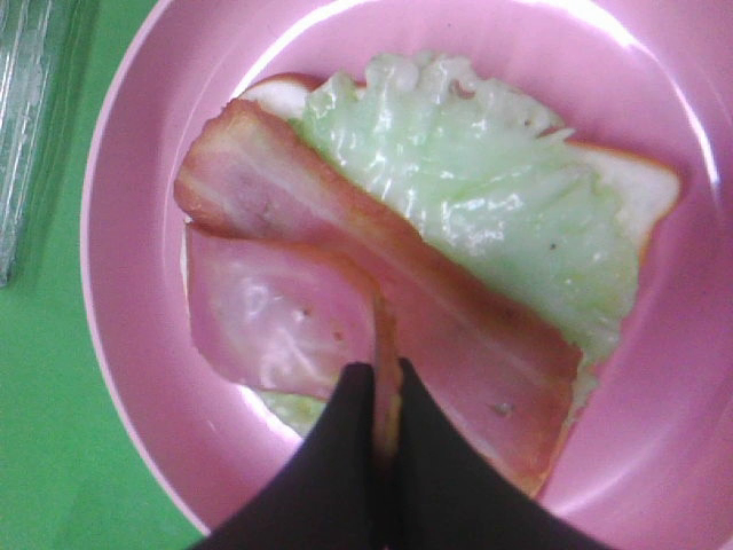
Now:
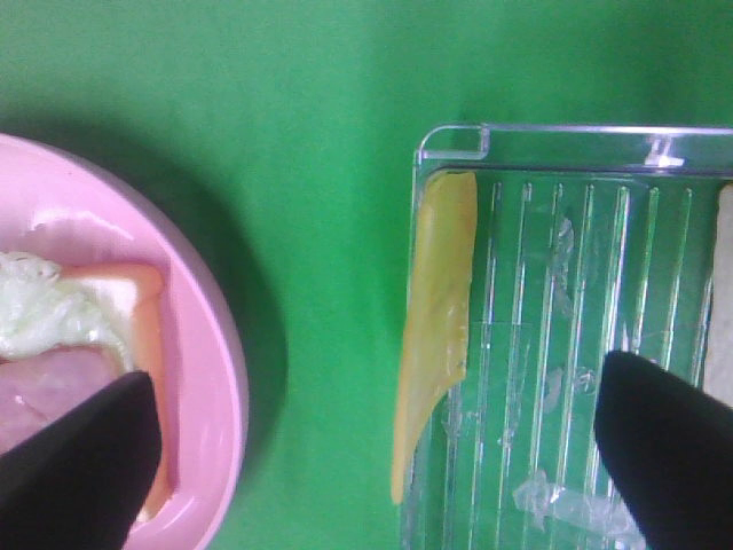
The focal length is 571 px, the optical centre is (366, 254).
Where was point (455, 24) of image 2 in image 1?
out of view
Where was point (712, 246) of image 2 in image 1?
out of view
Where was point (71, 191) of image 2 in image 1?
[581, 26]
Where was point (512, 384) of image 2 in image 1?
out of view
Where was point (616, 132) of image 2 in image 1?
out of view
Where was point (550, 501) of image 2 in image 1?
out of view
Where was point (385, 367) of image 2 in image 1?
out of view
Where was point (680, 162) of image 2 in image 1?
out of view
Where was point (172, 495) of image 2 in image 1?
hidden
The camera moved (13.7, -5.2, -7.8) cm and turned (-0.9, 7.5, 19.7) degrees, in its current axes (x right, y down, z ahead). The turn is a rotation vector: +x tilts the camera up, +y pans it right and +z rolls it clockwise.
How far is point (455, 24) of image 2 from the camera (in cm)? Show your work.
Same point in image 1: out of view, so can't triangulate
Estimated depth ≈ 21.0 cm
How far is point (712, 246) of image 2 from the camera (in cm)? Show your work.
Same point in image 1: out of view, so can't triangulate
Estimated depth ≈ 21.1 cm
